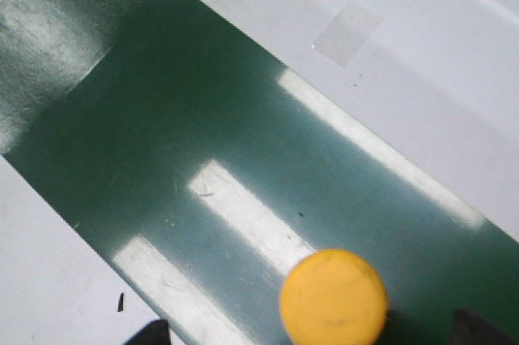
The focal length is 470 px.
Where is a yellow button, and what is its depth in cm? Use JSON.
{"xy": [333, 295], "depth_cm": 15.8}
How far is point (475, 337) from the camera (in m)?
0.099
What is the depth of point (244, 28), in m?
0.346
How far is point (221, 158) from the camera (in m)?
0.258
